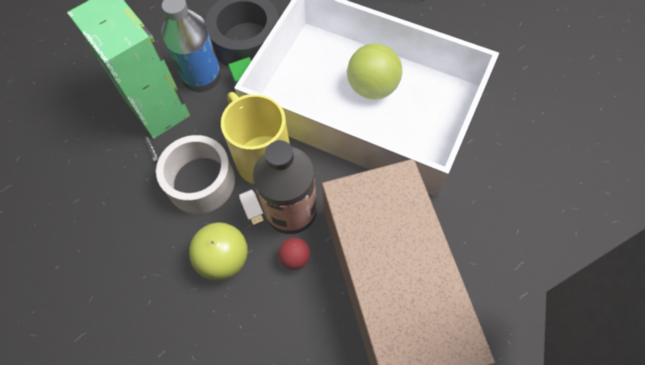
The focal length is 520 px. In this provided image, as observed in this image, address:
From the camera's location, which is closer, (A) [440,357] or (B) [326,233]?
(A) [440,357]

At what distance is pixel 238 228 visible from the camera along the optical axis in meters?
0.696

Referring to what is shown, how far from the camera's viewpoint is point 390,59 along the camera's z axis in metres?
0.711

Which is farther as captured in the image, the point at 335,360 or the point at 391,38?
the point at 391,38

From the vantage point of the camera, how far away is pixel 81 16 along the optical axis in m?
0.626

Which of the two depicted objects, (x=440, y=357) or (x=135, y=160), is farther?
(x=135, y=160)

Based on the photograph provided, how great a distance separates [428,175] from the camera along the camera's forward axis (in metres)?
0.666

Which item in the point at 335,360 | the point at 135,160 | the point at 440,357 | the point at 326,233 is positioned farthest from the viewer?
the point at 135,160

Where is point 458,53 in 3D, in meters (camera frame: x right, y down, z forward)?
(0.192, -0.182, 0.740)

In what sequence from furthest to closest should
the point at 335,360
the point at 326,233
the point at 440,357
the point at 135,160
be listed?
the point at 135,160, the point at 326,233, the point at 335,360, the point at 440,357

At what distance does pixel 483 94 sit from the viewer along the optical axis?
774 millimetres

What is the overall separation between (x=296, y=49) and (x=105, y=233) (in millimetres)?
389

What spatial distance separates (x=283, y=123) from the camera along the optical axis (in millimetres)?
640

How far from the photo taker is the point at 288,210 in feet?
2.014

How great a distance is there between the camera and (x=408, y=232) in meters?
0.592

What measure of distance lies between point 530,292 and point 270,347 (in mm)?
327

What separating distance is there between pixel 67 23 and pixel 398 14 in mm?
538

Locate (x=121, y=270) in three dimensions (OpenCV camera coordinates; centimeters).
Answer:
(-25.9, 11.3, 67.6)

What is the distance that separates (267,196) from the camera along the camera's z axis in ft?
1.932

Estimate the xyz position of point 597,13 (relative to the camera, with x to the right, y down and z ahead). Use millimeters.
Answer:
(437, -269, 833)

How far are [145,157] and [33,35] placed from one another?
12.21 inches

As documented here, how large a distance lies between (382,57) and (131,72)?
1.058ft

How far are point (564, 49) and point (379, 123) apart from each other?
1.045 feet
